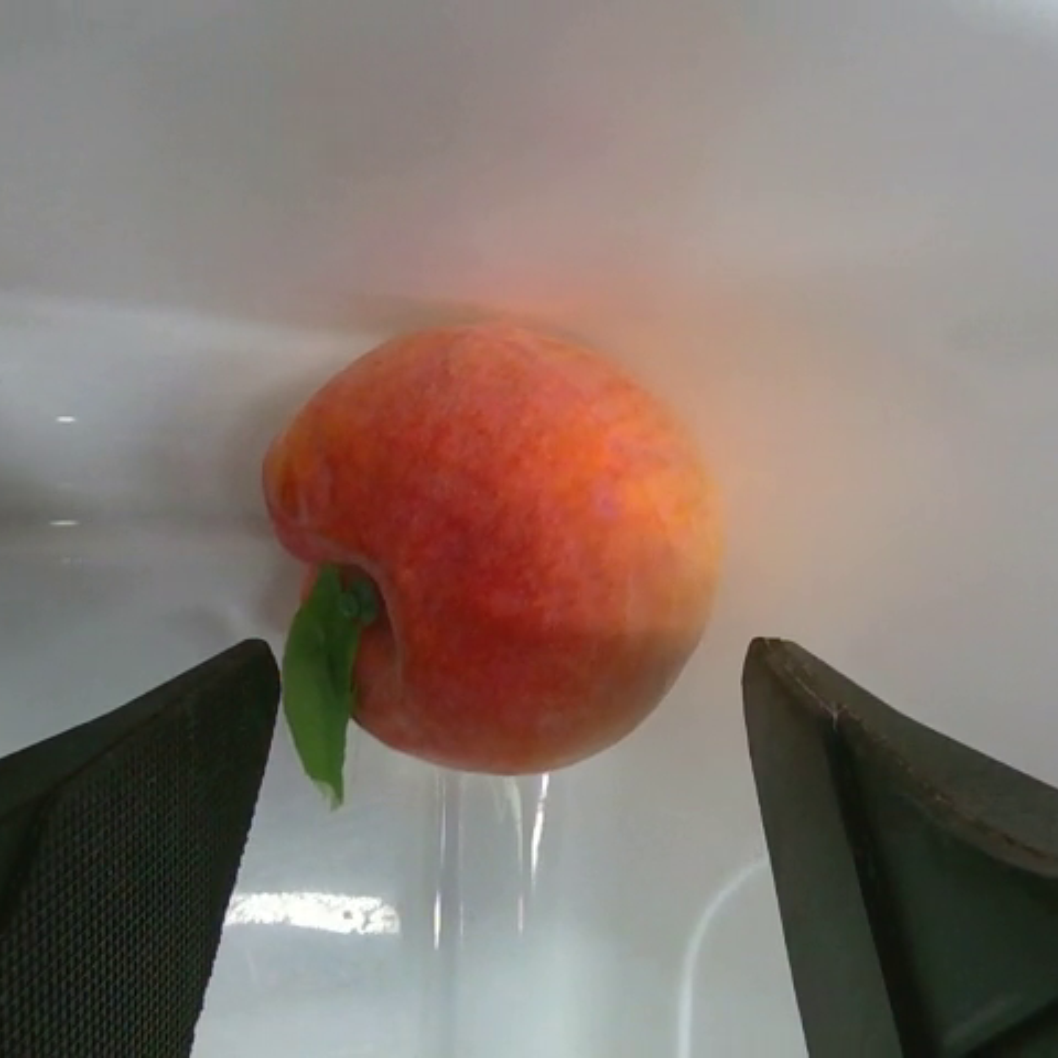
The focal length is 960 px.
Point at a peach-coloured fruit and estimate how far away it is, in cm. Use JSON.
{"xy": [490, 490], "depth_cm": 13.3}
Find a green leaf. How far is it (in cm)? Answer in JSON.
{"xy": [336, 616], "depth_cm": 14.8}
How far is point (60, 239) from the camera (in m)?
0.128
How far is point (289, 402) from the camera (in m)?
0.170
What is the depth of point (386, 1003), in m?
0.196
